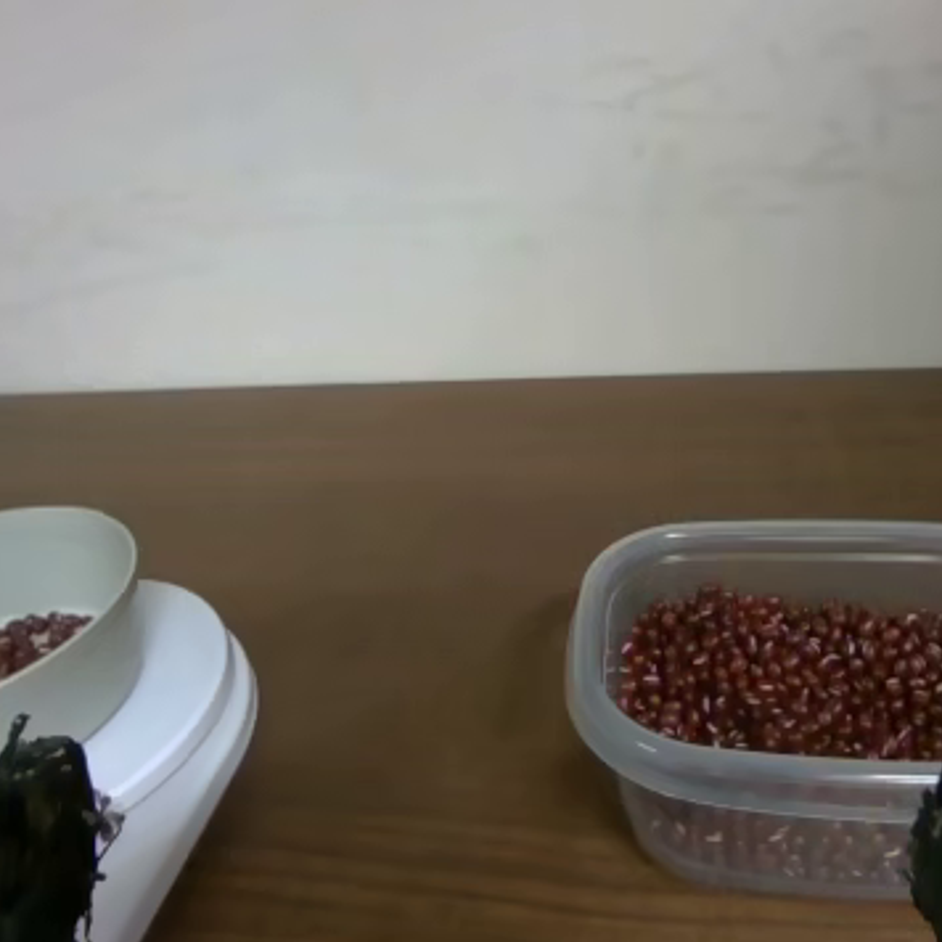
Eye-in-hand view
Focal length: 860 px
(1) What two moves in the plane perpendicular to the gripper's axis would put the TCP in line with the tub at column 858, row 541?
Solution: 0.118 meters to the right, 0.075 meters down
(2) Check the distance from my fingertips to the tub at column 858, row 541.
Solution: 0.239 meters
